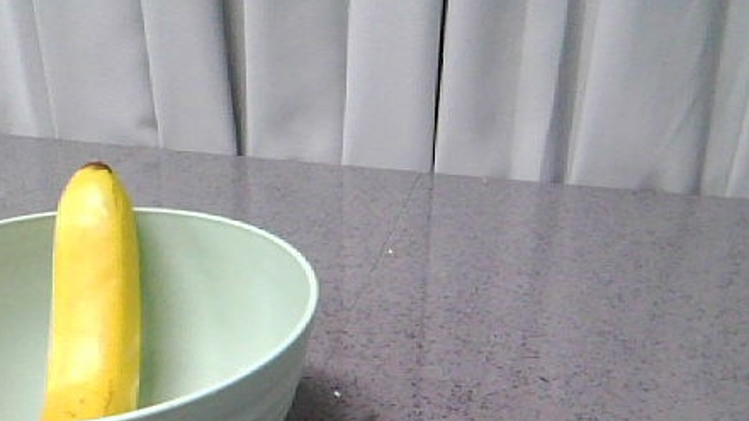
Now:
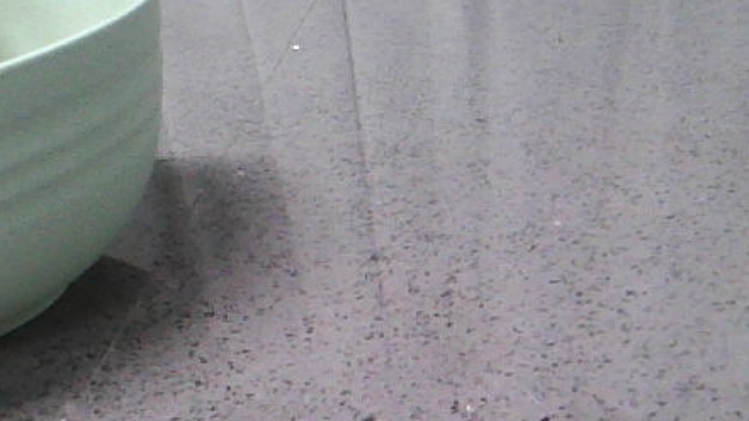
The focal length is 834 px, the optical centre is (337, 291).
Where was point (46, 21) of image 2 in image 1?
[210, 259]
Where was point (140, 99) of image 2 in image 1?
[290, 383]
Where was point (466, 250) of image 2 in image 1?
out of view
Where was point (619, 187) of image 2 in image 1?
out of view
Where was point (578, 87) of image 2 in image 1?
[629, 360]
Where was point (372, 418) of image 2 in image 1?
out of view
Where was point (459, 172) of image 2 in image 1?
out of view
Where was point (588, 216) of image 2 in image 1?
out of view
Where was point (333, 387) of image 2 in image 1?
out of view
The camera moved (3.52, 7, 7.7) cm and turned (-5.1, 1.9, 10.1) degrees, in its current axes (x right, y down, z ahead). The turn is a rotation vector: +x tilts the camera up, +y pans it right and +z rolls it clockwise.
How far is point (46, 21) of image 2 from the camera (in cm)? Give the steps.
Match in image 1: (210, 259)
Lens distortion: small
Corrected for the turn = (210, 259) rotated by (5.1, -1.9, -10.1) degrees = (171, 210)
Shift in y = 210 - 21 = 189 px
Pixels from centre = 210 - 291 = -81 px
Depth = (focal length * move down - pixels from centre * move ahead) / shift = (834 * 7 - (-81) * 7.7) / 189 = (5838 - (-623.7)) / 189 = 6461.7 / 189 = 34.2 cm
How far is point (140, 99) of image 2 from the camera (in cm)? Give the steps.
Match in image 1: (290, 383)
Lens distortion: small
Corrected for the turn = (290, 383) rotated by (5.1, -1.9, -10.1) degrees = (273, 318)
Shift in y = 318 - 99 = 219 px
Pixels from centre = 318 - 291 = 27 px
Depth = (focal length * move down - pixels from centre * move ahead) / shift = (834 * 7 - 27 * 7.7) / 219 = (5838 - 207.9) / 219 = 5630.1 / 219 = 25.7 cm
